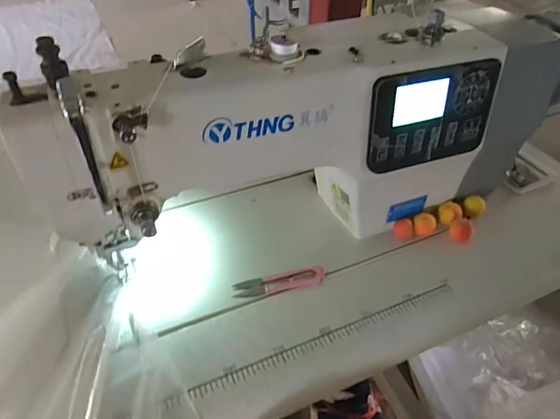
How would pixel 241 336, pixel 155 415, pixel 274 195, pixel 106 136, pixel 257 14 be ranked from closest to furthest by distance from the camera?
pixel 106 136
pixel 155 415
pixel 241 336
pixel 274 195
pixel 257 14

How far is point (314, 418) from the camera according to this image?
2.035ft

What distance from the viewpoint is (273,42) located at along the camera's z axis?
0.396 meters

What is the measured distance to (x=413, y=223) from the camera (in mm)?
535

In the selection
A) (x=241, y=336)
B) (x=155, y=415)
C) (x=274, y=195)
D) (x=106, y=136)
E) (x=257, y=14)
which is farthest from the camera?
(x=257, y=14)

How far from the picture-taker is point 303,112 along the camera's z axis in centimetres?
39.8

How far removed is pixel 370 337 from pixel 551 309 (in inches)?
30.26

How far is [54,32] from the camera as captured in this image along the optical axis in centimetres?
251.7

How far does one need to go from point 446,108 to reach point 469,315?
0.706 ft

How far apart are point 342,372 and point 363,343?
0.120 feet

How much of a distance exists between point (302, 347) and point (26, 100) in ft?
1.056

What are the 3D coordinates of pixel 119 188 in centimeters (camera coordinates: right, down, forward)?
(-13.6, -1.8, 37.7)

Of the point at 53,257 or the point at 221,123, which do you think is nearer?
the point at 221,123

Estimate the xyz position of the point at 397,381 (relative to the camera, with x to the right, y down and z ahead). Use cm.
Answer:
(27.6, 40.2, 103.0)

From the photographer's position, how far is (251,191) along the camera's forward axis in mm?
600

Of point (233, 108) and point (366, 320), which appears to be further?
point (366, 320)

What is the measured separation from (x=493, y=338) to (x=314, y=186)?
0.579 meters

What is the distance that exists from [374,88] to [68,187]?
0.905ft

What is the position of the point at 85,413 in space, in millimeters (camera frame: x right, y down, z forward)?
(-161, 169, 371)

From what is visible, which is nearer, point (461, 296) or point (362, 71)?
point (362, 71)

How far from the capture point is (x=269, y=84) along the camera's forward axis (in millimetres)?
384

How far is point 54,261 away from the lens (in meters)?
0.485

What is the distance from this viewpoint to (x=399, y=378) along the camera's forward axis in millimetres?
1030
